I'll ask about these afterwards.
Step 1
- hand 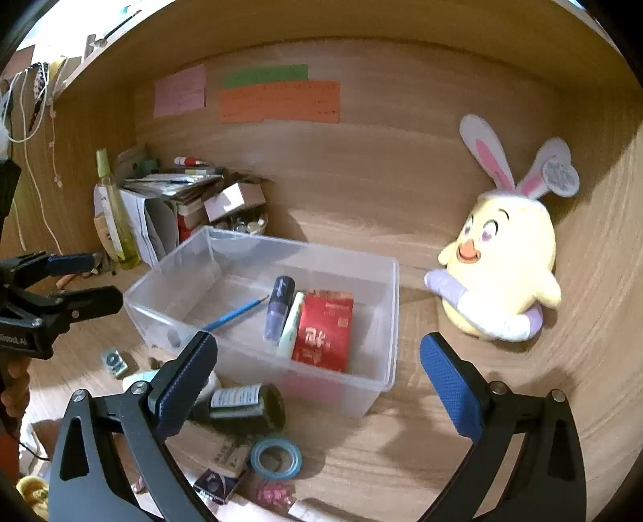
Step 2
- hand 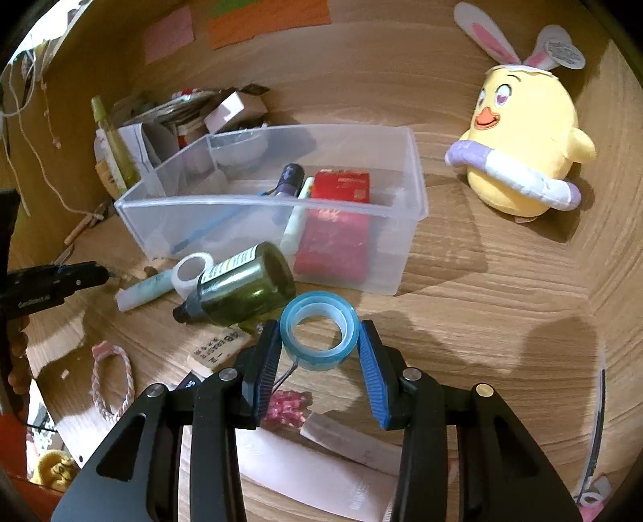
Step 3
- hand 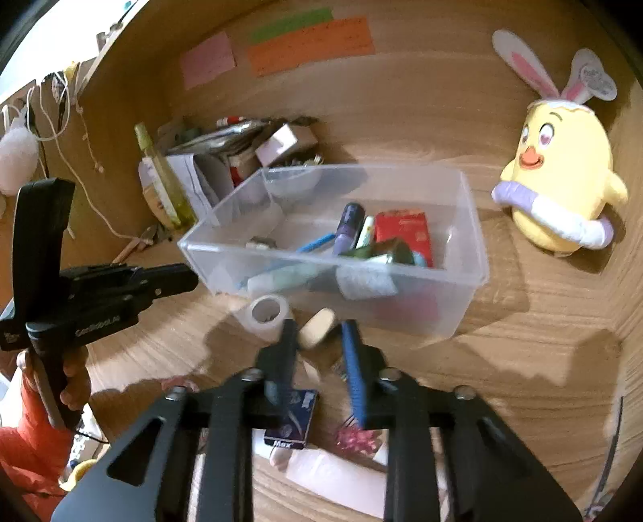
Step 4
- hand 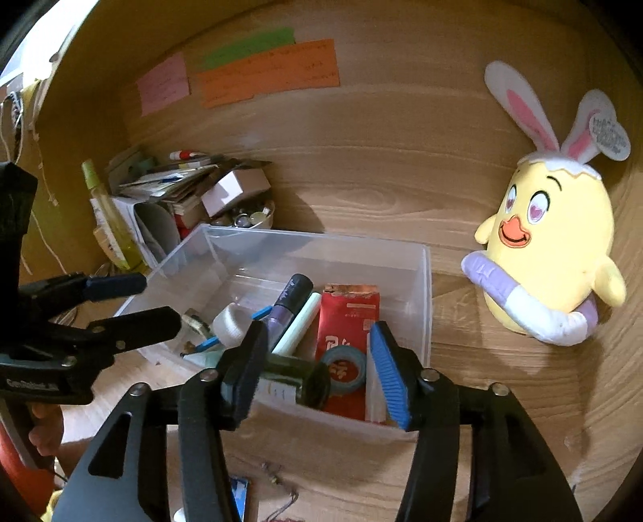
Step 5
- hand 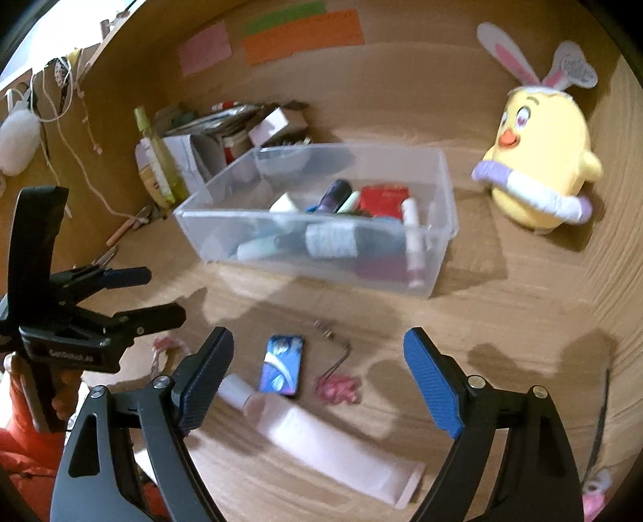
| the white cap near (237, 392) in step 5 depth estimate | 14.4 cm |
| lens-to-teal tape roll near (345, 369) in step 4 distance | 18.4 cm |
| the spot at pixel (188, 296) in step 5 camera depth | 24.6 cm |
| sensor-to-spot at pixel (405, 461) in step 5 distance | 11.0 cm |
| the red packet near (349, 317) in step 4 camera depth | 21.7 cm |
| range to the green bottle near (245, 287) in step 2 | 13.6 cm |
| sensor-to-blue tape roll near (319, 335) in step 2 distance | 15.6 cm |
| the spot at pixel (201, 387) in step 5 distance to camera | 7.3 cm |
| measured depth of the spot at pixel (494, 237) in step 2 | 19.9 cm |
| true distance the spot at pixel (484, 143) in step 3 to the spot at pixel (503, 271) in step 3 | 19.7 cm |
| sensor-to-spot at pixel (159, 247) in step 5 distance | 33.6 cm |
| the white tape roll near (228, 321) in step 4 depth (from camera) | 20.3 cm |
